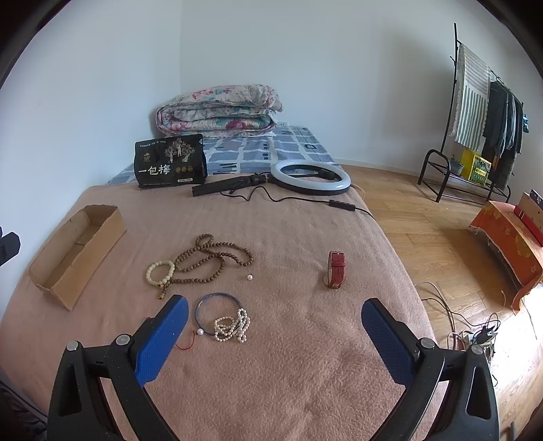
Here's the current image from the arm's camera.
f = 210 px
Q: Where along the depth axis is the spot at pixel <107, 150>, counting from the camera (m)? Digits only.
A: 0.653
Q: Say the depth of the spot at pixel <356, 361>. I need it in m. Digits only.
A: 0.220
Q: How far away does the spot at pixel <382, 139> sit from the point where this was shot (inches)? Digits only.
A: 60.3
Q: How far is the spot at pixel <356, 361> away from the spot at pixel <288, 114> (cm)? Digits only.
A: 165.7
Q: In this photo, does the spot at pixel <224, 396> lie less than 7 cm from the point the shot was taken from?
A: no
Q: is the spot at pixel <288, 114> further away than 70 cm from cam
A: yes
